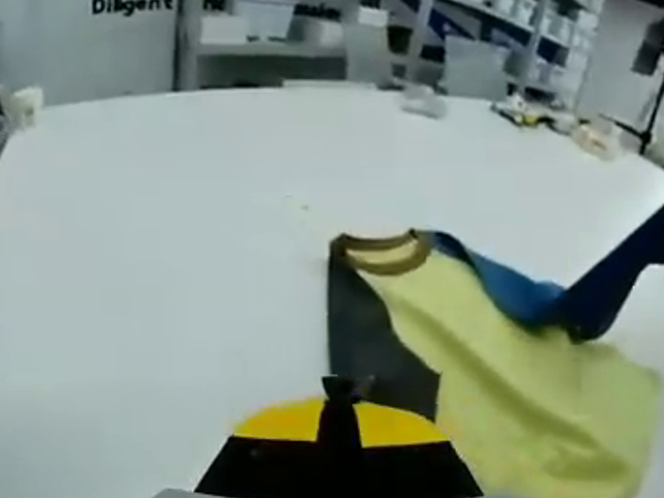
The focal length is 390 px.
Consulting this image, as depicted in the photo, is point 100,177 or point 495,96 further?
point 495,96

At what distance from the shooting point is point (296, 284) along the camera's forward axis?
408 millimetres

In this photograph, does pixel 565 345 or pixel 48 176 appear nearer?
pixel 565 345

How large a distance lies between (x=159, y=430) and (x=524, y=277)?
0.442 m

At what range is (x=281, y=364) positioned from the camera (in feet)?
1.064

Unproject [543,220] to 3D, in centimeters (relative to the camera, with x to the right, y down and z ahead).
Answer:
(38.2, -4.8, 63.6)

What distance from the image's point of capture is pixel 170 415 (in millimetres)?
263

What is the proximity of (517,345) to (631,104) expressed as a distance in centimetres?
522.1

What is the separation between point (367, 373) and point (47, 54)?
2.558m

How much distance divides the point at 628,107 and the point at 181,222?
17.687ft

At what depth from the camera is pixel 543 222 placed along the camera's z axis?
0.631 m

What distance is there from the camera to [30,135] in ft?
1.946

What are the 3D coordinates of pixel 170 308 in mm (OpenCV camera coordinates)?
(-153, 58, 348)

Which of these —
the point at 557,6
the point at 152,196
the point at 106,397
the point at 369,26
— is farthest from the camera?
the point at 557,6

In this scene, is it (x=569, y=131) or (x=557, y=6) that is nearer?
(x=569, y=131)

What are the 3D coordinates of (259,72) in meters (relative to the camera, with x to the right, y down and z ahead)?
(-0.511, -1.203, 2.473)

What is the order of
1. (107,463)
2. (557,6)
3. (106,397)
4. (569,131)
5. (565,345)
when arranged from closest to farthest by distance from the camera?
1. (107,463)
2. (106,397)
3. (565,345)
4. (569,131)
5. (557,6)

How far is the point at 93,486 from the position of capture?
0.653 feet

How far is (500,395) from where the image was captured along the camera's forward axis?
12.65 inches

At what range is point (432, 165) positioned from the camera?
74.5 centimetres

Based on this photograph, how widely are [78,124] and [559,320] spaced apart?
2.955 feet

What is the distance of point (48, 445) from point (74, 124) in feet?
2.224

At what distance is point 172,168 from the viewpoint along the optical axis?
0.566 meters
